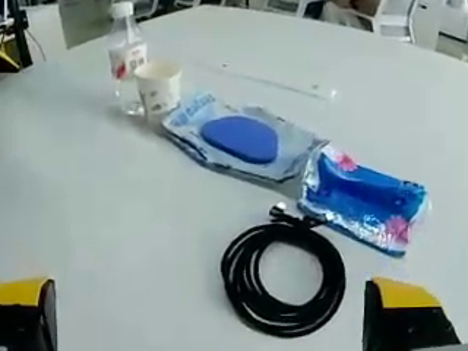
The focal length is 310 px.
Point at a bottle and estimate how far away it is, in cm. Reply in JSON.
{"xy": [126, 44], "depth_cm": 42.8}
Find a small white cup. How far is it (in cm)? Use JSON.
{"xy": [160, 75], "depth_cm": 44.5}
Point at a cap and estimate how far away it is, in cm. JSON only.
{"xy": [120, 9], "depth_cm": 40.7}
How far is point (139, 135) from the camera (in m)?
0.445
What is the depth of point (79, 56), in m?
0.787
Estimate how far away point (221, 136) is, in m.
0.410
